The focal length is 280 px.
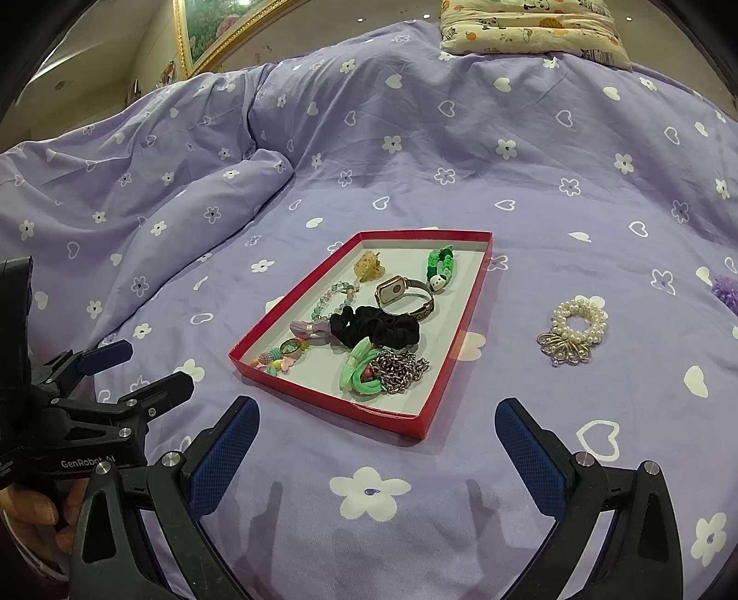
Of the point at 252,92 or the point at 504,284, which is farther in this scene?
the point at 252,92

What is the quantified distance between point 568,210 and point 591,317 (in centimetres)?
24.9

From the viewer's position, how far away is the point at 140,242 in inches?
18.92

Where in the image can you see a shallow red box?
(332, 396)

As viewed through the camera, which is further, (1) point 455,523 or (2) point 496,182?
(2) point 496,182

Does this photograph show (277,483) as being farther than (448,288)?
No

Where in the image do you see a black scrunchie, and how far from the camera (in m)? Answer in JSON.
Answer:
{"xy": [376, 325], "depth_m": 0.248}

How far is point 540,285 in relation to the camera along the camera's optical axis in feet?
0.913

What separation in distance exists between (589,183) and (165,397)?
2.073 feet

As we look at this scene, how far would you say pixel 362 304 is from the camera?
329 mm

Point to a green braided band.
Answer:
[442, 265]

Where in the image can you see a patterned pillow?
(530, 23)

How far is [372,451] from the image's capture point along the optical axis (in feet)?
0.570

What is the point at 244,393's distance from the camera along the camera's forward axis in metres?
0.242

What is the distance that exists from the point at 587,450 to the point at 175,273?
743mm

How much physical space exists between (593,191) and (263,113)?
89.7 centimetres

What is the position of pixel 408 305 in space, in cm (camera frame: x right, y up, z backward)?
(3.6, 1.2, -30.8)

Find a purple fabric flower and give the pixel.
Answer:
(726, 290)

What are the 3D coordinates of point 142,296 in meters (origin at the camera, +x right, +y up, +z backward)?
(-0.504, 0.044, -0.464)

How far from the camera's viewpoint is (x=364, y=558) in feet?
0.335

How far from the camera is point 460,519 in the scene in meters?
0.116

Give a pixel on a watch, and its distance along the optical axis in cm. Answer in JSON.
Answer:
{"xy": [406, 295], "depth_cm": 32.3}

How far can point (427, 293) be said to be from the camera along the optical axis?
317mm
